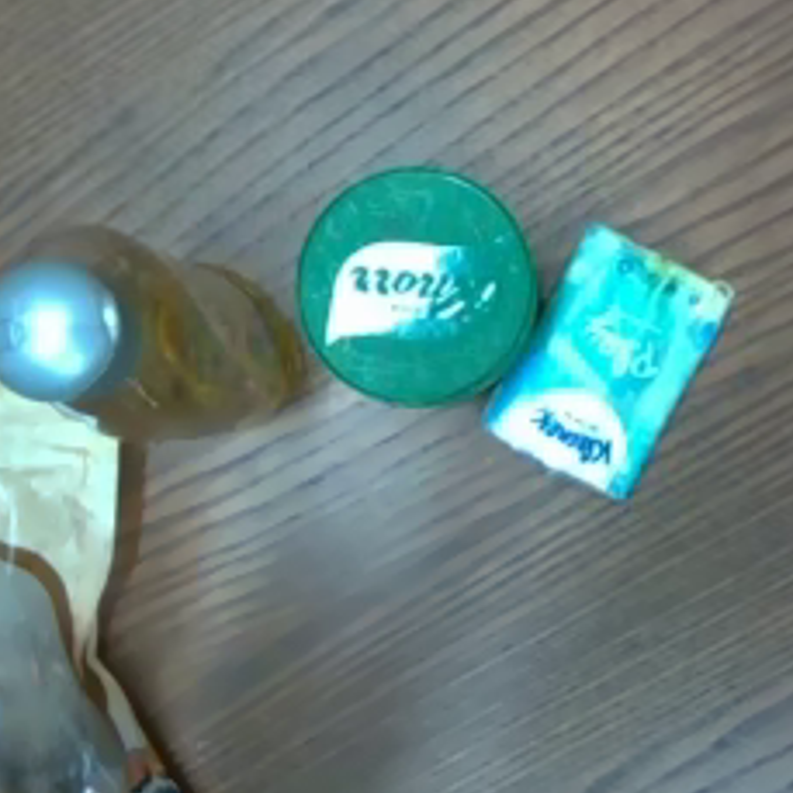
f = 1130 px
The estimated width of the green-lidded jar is 63 millimeters.
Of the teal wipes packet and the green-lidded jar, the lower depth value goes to the green-lidded jar.
